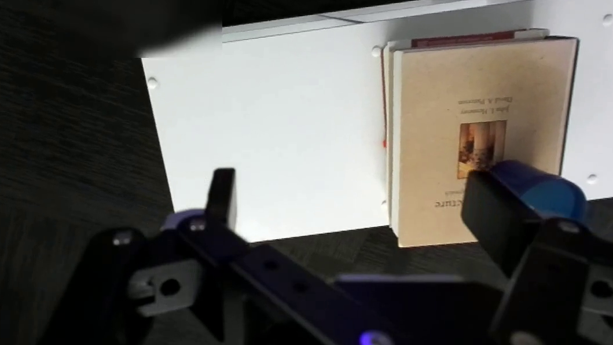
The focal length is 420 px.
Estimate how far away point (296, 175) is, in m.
0.60
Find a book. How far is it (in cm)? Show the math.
Location: (433, 86)
Edges: (392, 141), (564, 143)
Size in the image = √((564 - 392)² + (143 - 141)²) = 172 px
Real size ≈ 19.7 cm
Distance = focal length · real size / size in the image = 420 · 19.7 / 172 = 48.1 cm
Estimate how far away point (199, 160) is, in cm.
59.7
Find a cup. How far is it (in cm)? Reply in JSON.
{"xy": [553, 194], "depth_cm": 43.9}
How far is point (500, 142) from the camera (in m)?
0.49
